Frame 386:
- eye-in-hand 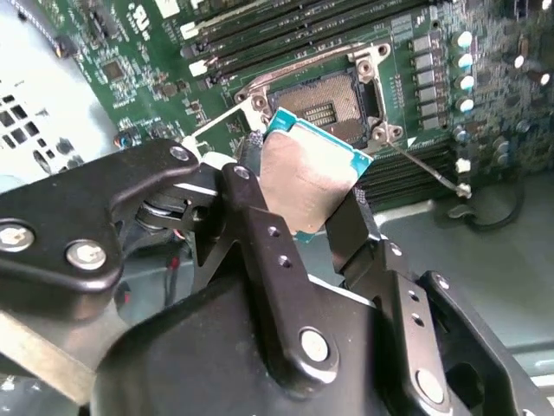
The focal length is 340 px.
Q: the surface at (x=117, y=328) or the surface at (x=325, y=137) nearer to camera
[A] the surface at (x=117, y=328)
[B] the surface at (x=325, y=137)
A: [A]
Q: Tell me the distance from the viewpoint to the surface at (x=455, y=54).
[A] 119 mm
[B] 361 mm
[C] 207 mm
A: [C]
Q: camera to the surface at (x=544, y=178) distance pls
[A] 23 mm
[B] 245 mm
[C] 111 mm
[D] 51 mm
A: [B]
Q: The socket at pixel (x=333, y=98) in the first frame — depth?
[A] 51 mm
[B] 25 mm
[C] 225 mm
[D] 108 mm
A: [C]
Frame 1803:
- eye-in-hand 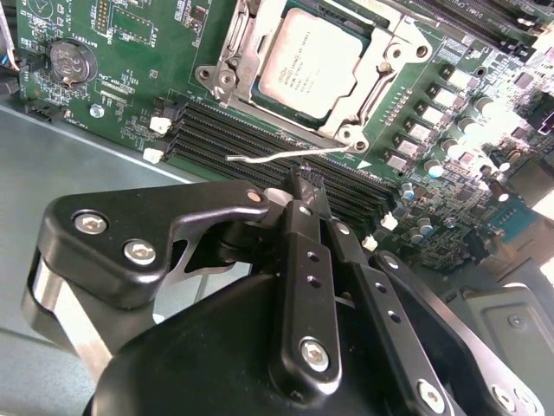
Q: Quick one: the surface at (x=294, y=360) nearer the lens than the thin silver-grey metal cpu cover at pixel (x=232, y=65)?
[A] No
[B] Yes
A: [B]
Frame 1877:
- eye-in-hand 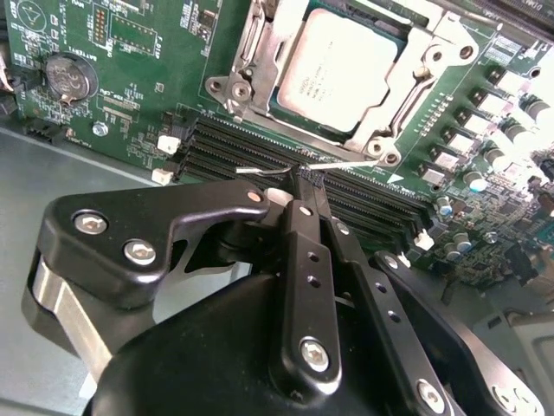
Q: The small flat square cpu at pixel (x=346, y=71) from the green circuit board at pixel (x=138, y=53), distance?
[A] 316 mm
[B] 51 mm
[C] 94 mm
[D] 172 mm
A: [C]
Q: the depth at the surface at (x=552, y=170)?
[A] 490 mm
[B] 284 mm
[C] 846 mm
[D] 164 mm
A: [D]
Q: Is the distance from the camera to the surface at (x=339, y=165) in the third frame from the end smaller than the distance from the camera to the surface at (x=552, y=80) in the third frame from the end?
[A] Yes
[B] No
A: [A]
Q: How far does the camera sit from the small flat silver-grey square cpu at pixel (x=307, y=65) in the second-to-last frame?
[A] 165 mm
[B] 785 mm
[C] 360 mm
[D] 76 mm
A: [A]
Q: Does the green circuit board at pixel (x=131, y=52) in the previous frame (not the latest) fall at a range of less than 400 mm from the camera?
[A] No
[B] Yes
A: [B]
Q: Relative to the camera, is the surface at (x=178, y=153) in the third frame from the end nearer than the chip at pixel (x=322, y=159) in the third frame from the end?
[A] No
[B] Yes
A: [B]
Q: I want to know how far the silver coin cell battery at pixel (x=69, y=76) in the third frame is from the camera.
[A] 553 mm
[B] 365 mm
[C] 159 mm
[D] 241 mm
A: [C]
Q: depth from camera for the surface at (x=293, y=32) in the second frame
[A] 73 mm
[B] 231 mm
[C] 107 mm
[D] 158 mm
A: [D]
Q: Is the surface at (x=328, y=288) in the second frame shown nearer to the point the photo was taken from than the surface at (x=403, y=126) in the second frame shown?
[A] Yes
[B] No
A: [A]
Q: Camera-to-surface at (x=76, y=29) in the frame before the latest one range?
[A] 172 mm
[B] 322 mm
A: [A]
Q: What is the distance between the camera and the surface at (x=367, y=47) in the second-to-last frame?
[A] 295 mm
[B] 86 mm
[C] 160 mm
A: [C]
